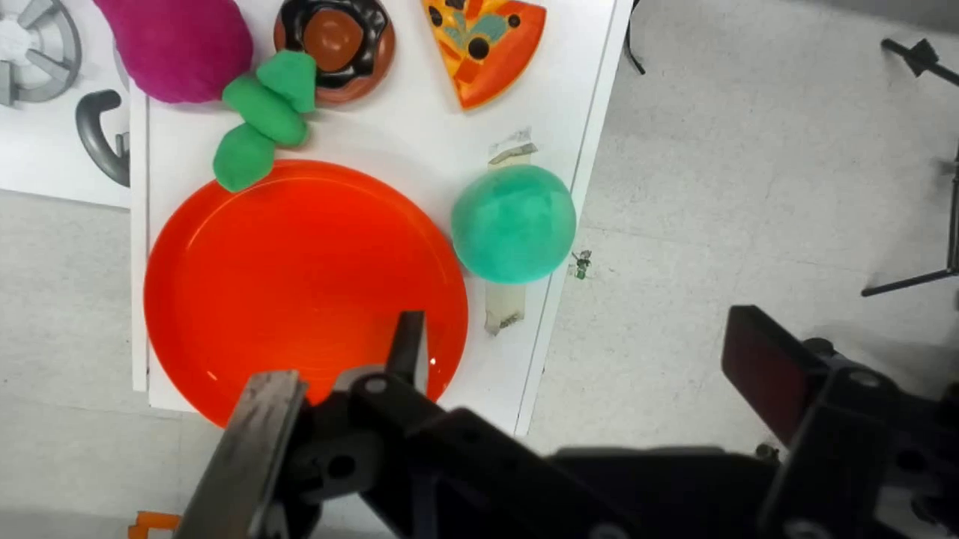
- please estimate depth for the magenta plush @ (184, 42)
- I'd estimate 0.252 metres.
- Figure out whether the smooth teal-green ball @ (514, 212) or the orange plate @ (294, 260) is nearer the camera.
- The smooth teal-green ball is closest.
- I'm curious how wide the smooth teal-green ball @ (514, 212) is.
- Approximately 0.065 metres.
